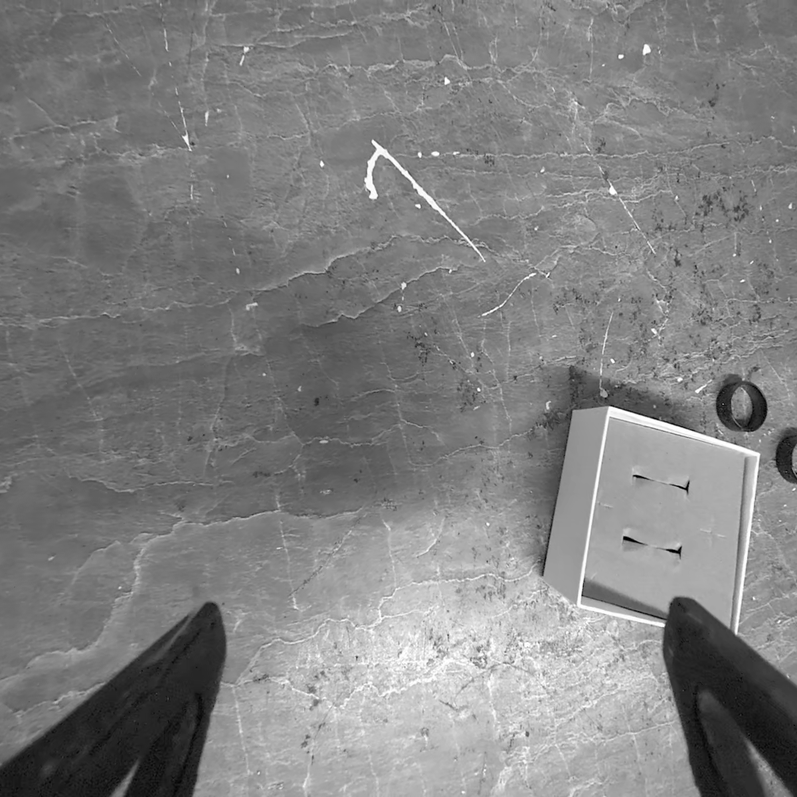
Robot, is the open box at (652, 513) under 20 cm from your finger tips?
yes
